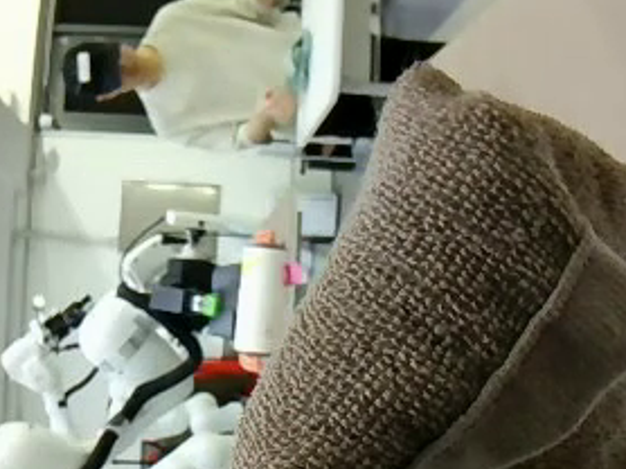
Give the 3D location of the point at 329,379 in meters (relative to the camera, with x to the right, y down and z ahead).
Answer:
(0.003, 0.020, 0.113)

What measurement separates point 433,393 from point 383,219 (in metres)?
0.025

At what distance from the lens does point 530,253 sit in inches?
4.42

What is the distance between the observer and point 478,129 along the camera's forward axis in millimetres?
115

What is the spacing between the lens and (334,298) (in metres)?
0.116

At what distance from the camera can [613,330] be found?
0.123 m

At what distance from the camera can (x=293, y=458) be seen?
4.39 inches

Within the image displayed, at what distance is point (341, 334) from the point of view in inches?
4.49

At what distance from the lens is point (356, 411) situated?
111 mm

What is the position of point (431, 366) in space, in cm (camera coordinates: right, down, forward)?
(1.6, 1.8, 11.1)

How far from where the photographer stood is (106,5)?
5.392 metres

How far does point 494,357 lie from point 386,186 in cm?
2.9

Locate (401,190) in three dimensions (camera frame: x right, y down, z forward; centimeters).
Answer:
(1.3, -0.6, 11.7)

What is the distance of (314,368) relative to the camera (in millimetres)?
114
